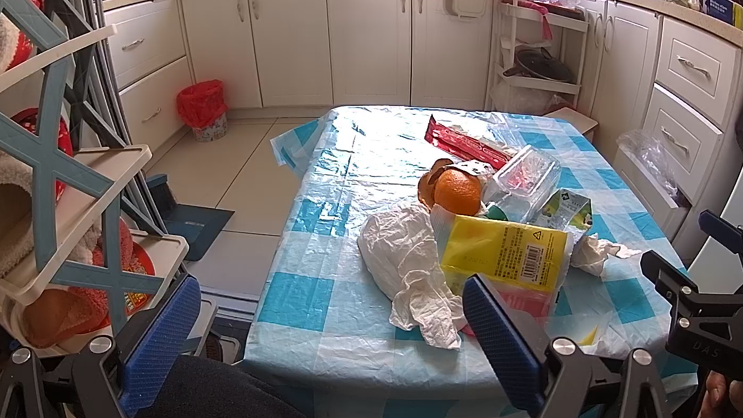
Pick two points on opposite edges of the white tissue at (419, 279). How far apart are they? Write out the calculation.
Real size ≈ 5.2 cm
Edges: (384, 293), (442, 271)
Size in pixels = √((442 - 384)² + (293 - 271)²) = 62 px
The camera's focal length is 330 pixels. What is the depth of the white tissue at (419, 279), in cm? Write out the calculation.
Distance from the camera = focal length · real size / size in pixels = 330 · 5.2 / 62 = 27.7 cm
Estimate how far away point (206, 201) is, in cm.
114.1
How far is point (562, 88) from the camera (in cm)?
105.7
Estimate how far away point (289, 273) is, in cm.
29.3
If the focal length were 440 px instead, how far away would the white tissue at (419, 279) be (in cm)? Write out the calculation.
Distance from the camera = focal length · real size / size in pixels = 440 · 5.2 / 62 = 36.9 cm
